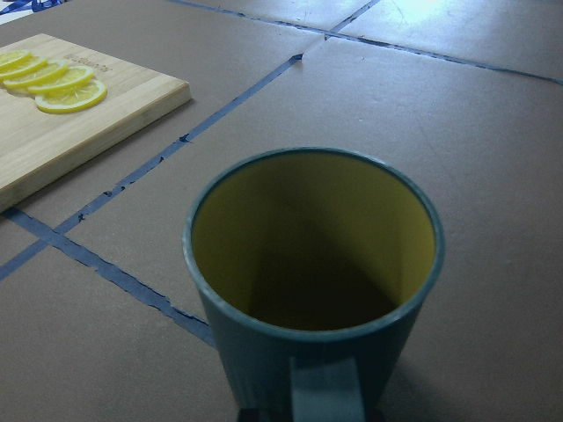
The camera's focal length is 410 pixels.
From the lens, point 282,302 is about 20 centimetres away.
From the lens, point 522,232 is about 26 centimetres away.
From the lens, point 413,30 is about 50 centimetres away.
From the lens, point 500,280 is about 23 centimetres away.
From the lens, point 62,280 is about 24 centimetres away.
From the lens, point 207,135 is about 34 centimetres away.
